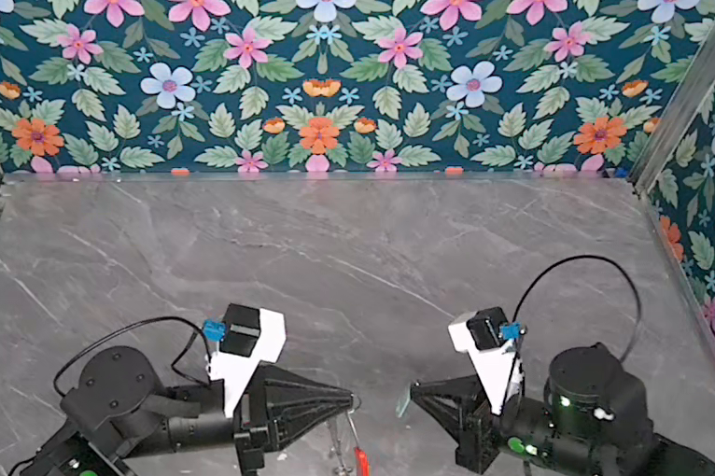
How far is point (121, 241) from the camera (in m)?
1.148
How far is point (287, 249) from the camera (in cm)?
113.4
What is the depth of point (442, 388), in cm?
71.8
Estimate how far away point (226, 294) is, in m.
1.074
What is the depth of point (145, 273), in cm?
110.3
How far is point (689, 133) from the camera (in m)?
1.152
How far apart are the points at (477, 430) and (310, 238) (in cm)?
57.1
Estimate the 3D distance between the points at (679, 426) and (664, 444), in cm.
42.9
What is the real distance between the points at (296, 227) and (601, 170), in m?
0.587
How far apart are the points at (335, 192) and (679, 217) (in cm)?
59.0
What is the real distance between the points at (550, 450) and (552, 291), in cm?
52.5
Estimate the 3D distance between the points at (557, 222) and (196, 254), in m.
0.617
